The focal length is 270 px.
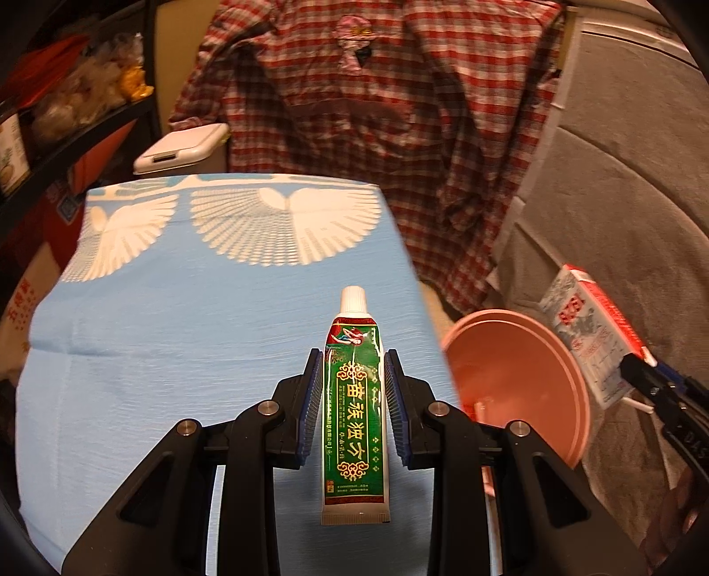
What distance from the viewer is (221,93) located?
1.618 ft

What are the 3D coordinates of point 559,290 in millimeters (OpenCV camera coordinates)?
(173, 2, 184)

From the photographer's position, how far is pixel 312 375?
0.100 m

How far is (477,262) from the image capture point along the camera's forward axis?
1.780ft

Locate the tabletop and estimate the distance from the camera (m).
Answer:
(177, 332), 0.209 m

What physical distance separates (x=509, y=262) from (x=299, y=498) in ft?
1.533

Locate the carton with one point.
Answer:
(590,337)

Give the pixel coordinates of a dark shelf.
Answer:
(78, 148)

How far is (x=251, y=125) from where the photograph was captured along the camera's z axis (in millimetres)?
587

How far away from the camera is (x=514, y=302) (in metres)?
0.422

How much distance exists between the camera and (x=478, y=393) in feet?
1.406

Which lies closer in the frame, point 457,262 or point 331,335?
point 331,335

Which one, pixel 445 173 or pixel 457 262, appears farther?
pixel 457 262

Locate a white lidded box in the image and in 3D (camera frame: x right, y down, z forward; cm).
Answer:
(182, 149), at (-36.2, -29.2, 43.2)

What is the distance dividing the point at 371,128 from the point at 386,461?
1.954 ft

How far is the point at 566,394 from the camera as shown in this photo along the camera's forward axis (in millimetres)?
283

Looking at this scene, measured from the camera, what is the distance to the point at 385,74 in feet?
1.418

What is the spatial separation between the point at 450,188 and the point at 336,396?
0.482 meters

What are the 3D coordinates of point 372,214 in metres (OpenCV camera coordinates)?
(0.024, -0.101, 0.360)

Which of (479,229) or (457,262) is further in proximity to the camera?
(457,262)

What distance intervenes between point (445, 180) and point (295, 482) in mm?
538

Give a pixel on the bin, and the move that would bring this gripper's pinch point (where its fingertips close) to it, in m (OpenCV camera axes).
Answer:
(523,377), offset (0.269, 0.107, 0.229)

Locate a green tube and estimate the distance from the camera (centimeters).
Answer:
(357, 412), 10.6 centimeters
